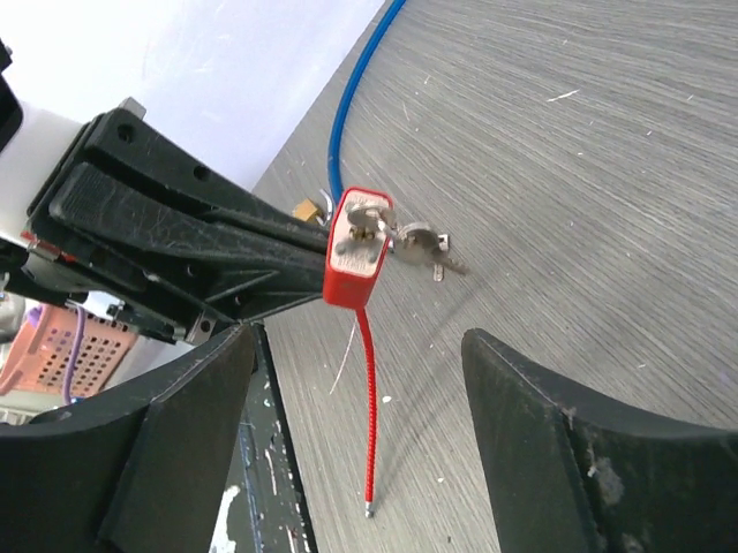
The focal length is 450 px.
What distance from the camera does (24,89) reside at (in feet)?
2.031

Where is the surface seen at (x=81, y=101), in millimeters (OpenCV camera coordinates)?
(-409, -261, 650)

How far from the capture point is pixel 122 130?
18.1cm

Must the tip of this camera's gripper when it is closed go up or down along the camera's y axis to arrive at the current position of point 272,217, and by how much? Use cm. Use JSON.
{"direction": "up", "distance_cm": 4.5}

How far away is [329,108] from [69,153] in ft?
1.690

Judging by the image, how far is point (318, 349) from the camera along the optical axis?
0.451m

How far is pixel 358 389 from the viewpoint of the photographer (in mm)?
387

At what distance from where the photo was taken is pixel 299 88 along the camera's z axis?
73.2cm

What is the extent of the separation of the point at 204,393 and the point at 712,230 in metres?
0.259

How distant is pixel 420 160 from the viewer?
444mm

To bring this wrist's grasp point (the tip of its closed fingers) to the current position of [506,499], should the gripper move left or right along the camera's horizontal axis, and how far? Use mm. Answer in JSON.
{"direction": "right", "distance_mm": 35}

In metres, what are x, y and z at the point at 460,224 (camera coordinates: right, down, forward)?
(0.080, -0.047, 0.371)

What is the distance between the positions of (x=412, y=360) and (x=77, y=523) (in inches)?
11.94

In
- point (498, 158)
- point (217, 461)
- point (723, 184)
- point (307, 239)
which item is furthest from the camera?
point (498, 158)

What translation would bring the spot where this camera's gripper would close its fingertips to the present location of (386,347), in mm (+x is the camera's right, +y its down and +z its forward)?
(22, 37, 231)

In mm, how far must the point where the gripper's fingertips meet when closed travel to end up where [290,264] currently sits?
53

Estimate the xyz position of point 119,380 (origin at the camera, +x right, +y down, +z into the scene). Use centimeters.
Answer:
(-48.9, 19.9, 90.3)

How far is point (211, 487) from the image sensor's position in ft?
0.364

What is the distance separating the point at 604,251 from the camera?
273 millimetres

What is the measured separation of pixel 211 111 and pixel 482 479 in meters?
0.666

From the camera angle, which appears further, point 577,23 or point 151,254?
point 577,23

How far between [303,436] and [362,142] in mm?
340

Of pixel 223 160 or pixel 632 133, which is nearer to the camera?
pixel 632 133

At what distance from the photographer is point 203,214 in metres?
0.192

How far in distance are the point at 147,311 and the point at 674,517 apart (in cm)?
21.3

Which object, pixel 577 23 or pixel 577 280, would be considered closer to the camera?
pixel 577 280

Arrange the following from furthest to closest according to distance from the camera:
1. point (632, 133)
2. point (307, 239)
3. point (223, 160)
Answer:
point (223, 160), point (632, 133), point (307, 239)
